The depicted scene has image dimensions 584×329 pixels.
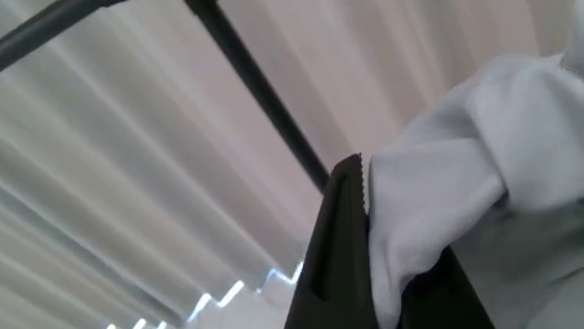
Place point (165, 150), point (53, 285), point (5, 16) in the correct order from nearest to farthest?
1. point (5, 16)
2. point (165, 150)
3. point (53, 285)

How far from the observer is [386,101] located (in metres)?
1.105

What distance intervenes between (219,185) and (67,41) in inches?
21.95

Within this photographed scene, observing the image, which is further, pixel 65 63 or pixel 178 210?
pixel 178 210

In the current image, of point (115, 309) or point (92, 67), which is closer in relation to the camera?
point (92, 67)

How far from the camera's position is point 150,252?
155.4 cm

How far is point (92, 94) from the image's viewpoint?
1165 millimetres

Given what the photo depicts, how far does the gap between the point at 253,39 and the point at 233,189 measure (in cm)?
51.6

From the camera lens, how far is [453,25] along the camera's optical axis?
96.2 centimetres

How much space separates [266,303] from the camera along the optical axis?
5.226 ft

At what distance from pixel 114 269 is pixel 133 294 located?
5.41 inches

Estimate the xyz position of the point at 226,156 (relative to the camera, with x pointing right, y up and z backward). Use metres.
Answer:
(-0.196, 0.023, -1.291)

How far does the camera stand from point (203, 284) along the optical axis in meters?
1.658

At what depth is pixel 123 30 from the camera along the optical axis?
1040 millimetres

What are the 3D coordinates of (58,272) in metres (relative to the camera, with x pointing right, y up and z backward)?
(-0.901, -0.423, -1.684)

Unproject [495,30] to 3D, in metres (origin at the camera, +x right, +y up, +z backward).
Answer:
(0.483, 0.319, -0.956)

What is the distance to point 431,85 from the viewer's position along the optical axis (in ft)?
3.475

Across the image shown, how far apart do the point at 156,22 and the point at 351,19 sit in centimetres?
45.8

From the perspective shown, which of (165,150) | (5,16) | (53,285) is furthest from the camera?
(53,285)

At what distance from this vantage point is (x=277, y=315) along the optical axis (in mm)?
1488

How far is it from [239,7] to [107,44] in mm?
350

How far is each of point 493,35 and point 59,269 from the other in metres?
1.694
